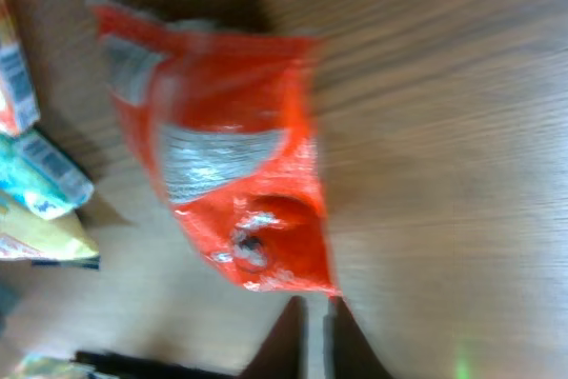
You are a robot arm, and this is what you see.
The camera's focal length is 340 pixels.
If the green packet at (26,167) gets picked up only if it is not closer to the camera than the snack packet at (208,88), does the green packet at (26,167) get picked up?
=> yes
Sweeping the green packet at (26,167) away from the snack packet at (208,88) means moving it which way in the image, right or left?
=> left
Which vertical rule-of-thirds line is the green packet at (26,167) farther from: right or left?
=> right
